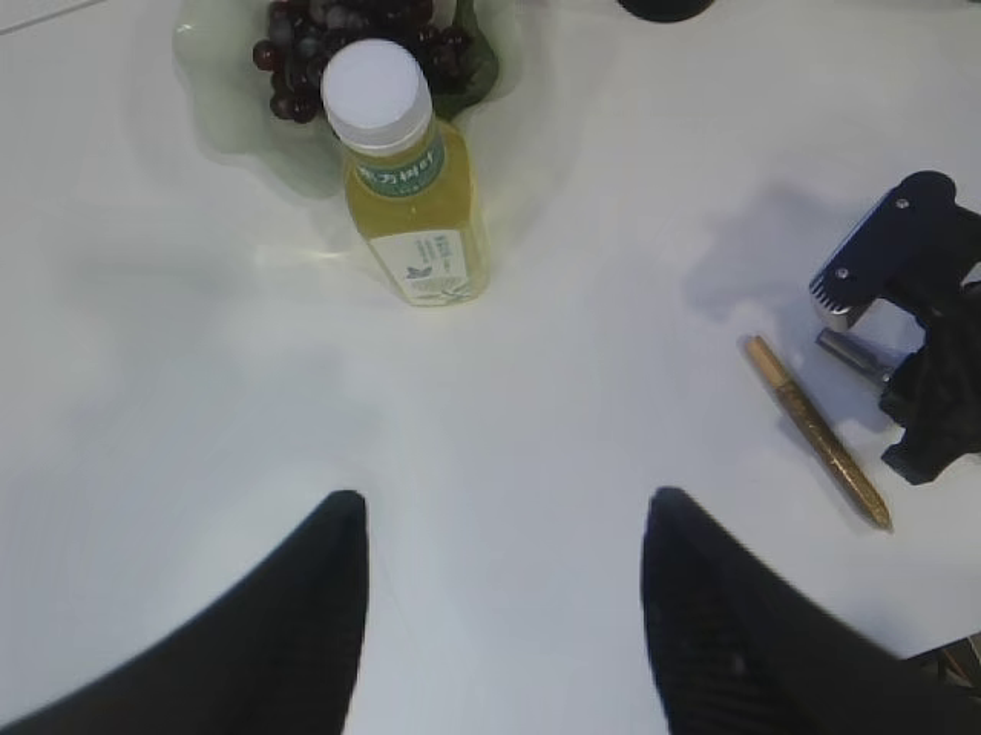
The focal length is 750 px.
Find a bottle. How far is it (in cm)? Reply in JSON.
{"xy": [410, 187], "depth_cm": 32.8}
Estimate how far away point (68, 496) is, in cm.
46.4
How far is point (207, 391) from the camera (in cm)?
47.4
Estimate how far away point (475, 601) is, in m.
0.434
